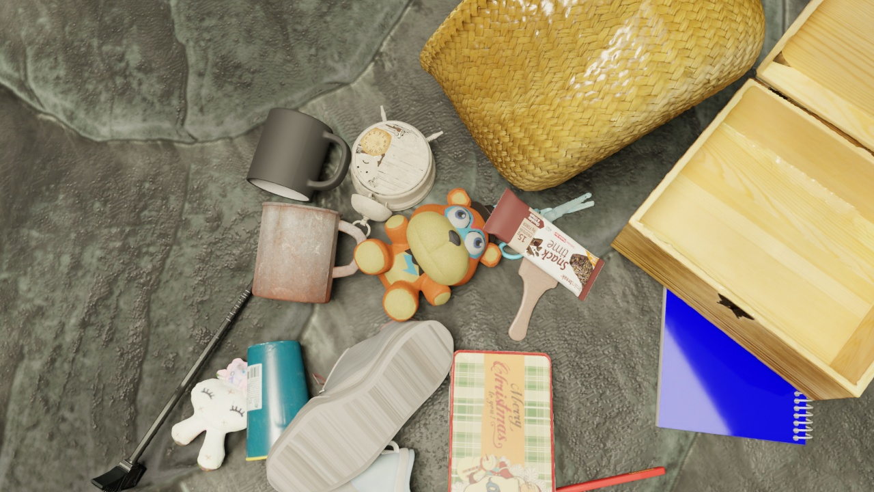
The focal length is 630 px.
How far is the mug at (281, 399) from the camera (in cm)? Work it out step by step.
Edge pixels: (265, 342), (265, 458)
Real size: about 12.9 cm
Apparent size = 458 - 342 = 116 px
Distance = focal length * real size / apparent size = 630 * 12.9 / 116 = 70.1 cm
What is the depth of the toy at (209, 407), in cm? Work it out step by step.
Edge pixels: (240, 357), (181, 445)
Real size: about 12.0 cm
Apparent size = sqrt((240 - 181)^2 + (445 - 357)^2) = 106 px
Distance = focal length * real size / apparent size = 630 * 12.0 / 106 = 71.3 cm
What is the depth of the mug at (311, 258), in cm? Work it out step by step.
Edge pixels: (258, 239), (365, 239)
Real size: about 12.2 cm
Apparent size = 365 - 258 = 107 px
Distance = focal length * real size / apparent size = 630 * 12.2 / 107 = 71.8 cm
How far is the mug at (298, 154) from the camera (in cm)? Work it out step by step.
Edge pixels: (258, 142), (346, 173)
Real size: about 10.9 cm
Apparent size = sqrt((346 - 258)^2 + (173 - 142)^2) = 93 px
Distance = focal length * real size / apparent size = 630 * 10.9 / 93 = 73.8 cm
